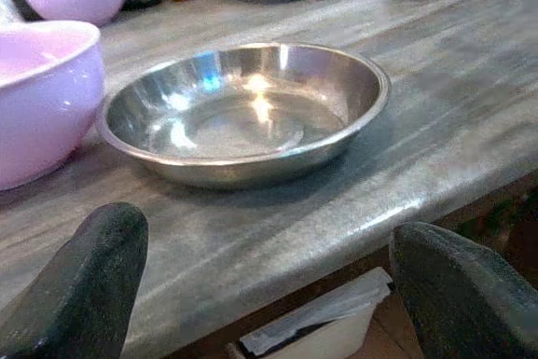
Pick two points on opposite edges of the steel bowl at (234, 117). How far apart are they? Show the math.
Actual size ~ 14.0 cm
Edge pixels: (105, 139), (387, 93)
Apparent size = sqrt((387 - 105)**2 + (139 - 93)**2) = 286 px
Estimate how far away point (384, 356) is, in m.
0.854
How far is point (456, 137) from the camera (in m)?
0.196
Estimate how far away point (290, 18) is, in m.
0.415
